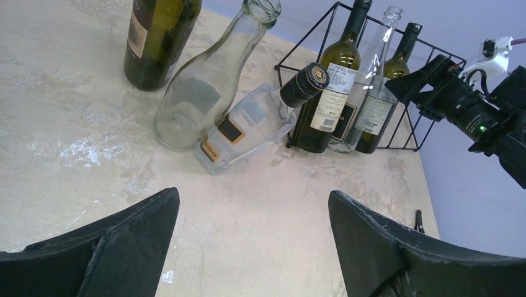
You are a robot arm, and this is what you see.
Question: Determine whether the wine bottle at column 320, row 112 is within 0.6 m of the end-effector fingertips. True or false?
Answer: true

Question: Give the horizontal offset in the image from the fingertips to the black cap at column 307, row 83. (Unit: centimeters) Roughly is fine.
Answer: From here, 5 cm to the right.

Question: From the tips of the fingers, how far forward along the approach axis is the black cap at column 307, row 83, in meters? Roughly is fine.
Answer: Approximately 0.14 m.

